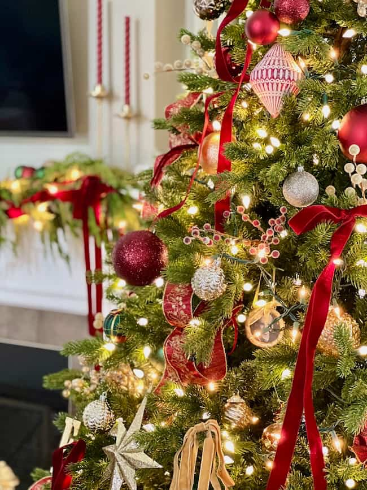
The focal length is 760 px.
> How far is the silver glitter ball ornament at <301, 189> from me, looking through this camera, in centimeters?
Approximately 132.9 centimeters.
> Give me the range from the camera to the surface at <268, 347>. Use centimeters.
Looks like 138.1 centimeters.
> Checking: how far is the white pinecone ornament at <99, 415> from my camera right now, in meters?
Looks like 1.492 meters.
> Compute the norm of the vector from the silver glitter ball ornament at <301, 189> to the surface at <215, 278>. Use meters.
Around 0.218 meters, point to point.
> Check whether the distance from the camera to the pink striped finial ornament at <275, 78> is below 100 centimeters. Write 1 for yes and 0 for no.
0
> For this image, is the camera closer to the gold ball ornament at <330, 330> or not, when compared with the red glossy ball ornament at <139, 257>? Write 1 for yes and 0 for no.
1
